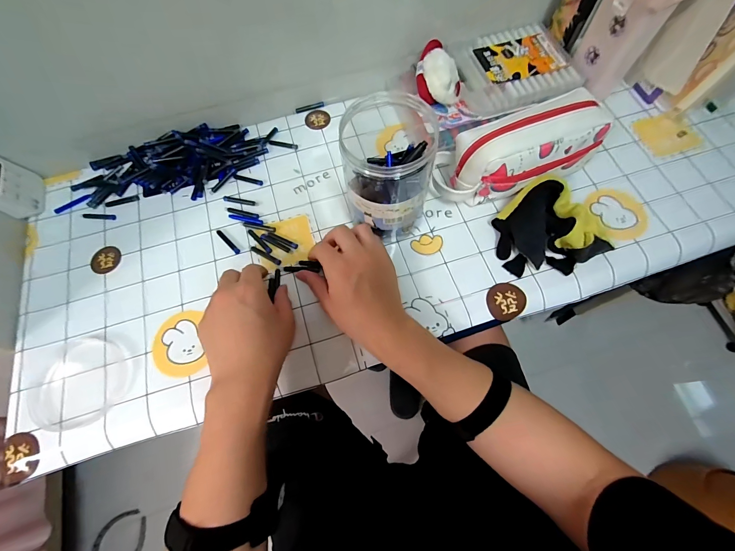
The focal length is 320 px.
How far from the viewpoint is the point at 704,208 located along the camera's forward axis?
434 millimetres

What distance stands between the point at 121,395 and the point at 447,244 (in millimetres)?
433

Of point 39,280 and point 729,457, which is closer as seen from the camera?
point 39,280

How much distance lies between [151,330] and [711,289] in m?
0.89

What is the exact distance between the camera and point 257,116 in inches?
21.83

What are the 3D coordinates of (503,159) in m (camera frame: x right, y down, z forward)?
(0.160, -0.136, 0.380)

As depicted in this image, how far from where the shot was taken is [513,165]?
0.38m

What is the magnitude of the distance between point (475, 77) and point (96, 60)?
58.9cm

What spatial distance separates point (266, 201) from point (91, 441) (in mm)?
349

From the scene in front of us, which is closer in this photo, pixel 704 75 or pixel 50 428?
pixel 50 428

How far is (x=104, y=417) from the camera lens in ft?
1.19

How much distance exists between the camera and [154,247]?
1.457ft

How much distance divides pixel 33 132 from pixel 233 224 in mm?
347

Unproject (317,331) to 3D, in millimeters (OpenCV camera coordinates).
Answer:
(-62, 69, 396)

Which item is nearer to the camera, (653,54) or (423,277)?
(423,277)

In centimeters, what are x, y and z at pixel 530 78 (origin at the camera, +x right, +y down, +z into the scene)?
(24.0, -28.9, 47.3)

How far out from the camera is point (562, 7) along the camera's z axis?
0.47 meters

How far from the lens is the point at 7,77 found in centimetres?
44.9

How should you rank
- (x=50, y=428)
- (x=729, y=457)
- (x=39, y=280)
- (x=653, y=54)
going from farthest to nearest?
(x=729, y=457) > (x=653, y=54) > (x=39, y=280) > (x=50, y=428)

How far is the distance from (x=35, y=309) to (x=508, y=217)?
62.7 centimetres

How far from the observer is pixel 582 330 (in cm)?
122.2

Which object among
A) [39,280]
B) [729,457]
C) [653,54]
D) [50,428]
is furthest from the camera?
[729,457]

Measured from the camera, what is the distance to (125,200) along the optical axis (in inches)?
18.80
